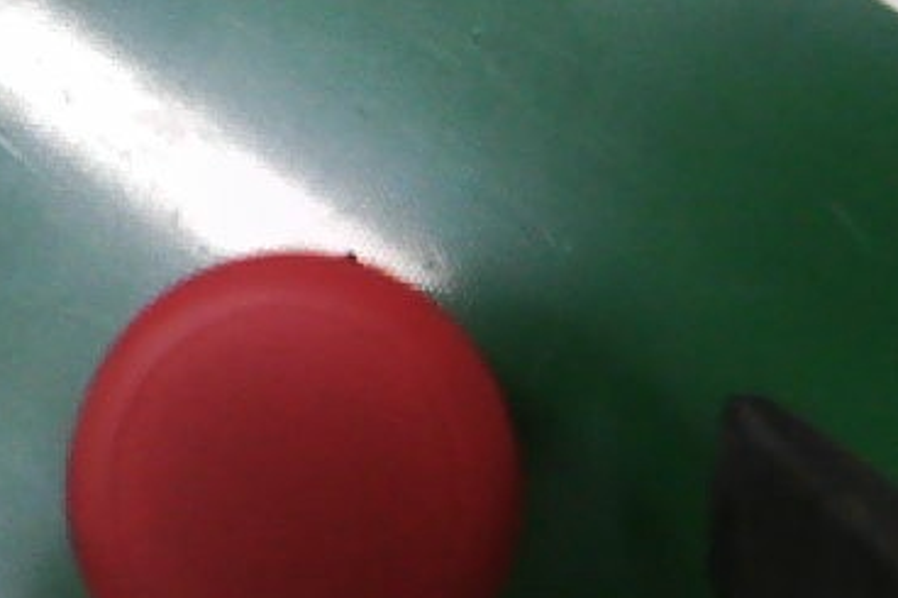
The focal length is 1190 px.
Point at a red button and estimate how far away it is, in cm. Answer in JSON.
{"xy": [294, 486], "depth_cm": 11.2}
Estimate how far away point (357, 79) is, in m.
0.18
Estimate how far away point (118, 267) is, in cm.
17.6
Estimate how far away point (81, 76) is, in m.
0.18
